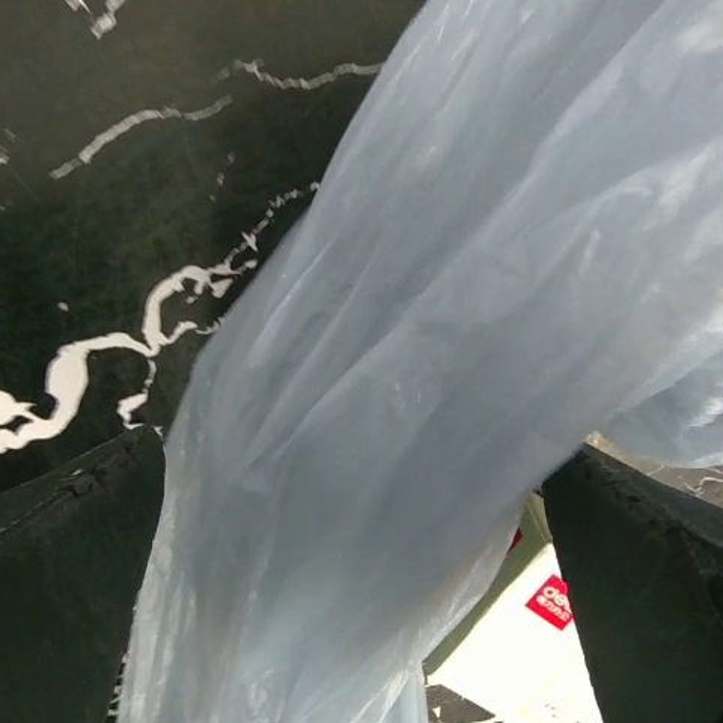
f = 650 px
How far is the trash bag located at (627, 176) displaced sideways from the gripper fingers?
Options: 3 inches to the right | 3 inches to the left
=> 3 inches to the right
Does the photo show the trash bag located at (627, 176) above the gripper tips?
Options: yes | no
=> yes
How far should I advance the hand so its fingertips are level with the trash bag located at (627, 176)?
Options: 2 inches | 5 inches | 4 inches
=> 2 inches
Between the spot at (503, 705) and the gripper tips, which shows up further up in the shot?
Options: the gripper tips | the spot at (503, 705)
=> the gripper tips
